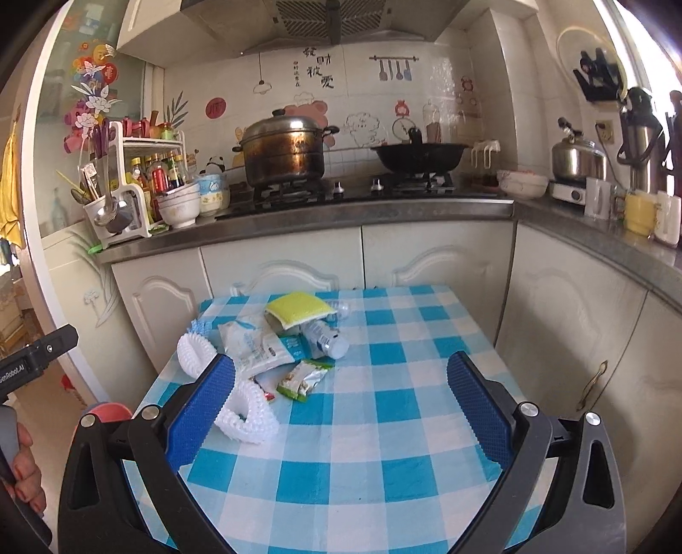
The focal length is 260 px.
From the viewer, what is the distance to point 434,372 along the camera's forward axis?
1.185 feet

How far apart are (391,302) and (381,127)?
765 mm

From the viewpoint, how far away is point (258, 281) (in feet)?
2.080

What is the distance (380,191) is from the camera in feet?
2.019

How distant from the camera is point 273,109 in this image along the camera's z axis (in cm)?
88.8

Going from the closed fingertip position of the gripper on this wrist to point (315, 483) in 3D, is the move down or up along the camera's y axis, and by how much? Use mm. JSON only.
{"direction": "down", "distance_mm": 177}

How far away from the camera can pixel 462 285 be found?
25.21 inches

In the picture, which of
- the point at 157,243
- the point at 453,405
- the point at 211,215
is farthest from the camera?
the point at 211,215

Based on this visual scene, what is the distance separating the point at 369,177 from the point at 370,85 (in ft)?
1.333

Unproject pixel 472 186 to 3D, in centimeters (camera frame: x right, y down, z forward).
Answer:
(51.4, -37.7, 90.1)

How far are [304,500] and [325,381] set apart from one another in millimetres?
186

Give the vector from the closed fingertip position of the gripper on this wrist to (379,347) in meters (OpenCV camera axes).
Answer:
(0.060, 0.074, 0.303)

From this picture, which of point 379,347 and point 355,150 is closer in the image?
point 379,347

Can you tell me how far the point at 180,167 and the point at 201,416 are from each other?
3.366ft

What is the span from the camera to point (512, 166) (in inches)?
30.03

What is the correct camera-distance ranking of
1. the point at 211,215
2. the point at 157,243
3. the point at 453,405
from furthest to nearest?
1. the point at 211,215
2. the point at 157,243
3. the point at 453,405

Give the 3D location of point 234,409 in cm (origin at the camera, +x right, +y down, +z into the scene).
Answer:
(-12.9, 15.2, 26.8)

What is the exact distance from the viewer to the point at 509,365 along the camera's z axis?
0.625 meters

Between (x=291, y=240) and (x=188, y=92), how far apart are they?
1007mm

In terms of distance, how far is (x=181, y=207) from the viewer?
0.568 m

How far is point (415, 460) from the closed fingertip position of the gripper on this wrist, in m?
0.209

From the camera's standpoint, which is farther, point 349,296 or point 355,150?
point 355,150

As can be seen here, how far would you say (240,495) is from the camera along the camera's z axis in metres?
0.196

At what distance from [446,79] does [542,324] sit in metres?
1.033

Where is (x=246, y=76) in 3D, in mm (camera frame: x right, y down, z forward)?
(-413, -881, 811)

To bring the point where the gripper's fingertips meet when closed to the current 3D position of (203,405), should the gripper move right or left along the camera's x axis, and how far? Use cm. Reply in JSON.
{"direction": "left", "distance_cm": 5.3}

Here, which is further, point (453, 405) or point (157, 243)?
point (157, 243)
